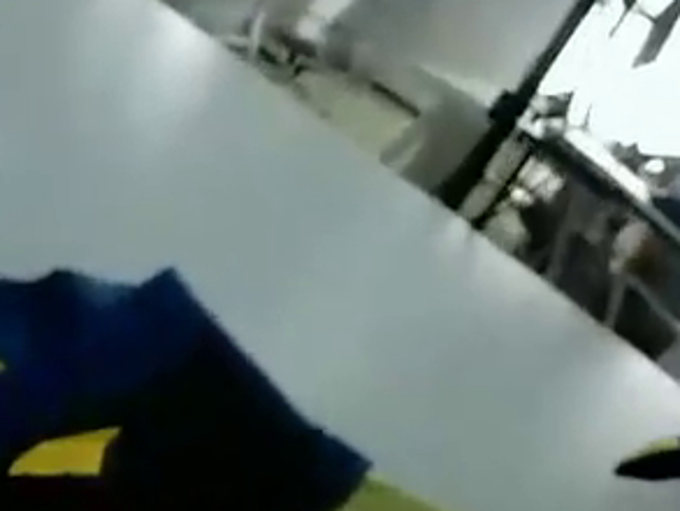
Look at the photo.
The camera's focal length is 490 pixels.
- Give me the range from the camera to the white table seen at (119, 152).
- Approximately 34.0 centimeters.
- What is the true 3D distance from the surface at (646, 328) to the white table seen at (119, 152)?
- Approximately 166.6 centimeters.
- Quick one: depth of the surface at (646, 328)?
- Approximately 144.3 centimeters.
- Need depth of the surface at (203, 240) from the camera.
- Approximately 30.7 centimeters.
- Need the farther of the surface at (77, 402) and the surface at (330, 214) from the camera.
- The surface at (330, 214).
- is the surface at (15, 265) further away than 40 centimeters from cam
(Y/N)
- N.
